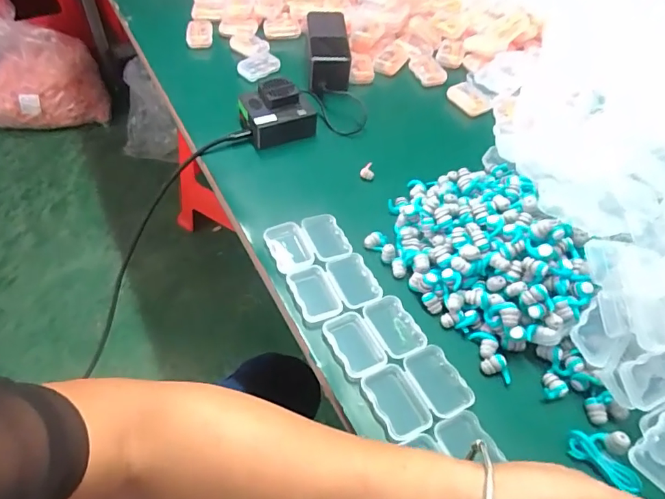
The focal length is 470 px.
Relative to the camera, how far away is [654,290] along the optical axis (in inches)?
15.19

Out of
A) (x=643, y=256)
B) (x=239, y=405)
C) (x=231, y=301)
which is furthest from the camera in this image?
(x=231, y=301)

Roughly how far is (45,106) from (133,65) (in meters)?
0.361

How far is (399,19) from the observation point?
0.696m

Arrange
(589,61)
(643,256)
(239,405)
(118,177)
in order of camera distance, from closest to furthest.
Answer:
(239,405) → (643,256) → (589,61) → (118,177)

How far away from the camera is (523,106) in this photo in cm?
59.6

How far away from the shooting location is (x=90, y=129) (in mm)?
1696

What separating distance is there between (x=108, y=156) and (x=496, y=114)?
4.794 feet

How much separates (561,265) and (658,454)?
0.503 feet

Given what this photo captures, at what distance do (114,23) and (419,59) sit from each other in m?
1.769

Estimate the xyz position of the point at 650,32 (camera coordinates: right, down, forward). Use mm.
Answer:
(438, -301, 691)

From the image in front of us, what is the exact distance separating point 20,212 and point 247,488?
5.029 ft

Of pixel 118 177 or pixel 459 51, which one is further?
pixel 118 177

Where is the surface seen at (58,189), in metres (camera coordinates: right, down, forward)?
(-0.960, -0.210, 1.547)

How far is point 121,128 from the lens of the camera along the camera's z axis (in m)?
1.712

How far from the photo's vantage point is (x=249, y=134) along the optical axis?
54.7 centimetres

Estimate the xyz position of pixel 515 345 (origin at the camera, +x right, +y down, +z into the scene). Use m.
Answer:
(0.153, 0.081, 0.409)

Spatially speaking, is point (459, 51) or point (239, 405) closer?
point (239, 405)

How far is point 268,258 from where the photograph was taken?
1.476 ft

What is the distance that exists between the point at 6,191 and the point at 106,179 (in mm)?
319

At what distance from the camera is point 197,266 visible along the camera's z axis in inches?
52.39

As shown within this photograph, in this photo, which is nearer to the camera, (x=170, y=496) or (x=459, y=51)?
(x=170, y=496)

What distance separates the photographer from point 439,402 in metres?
0.374
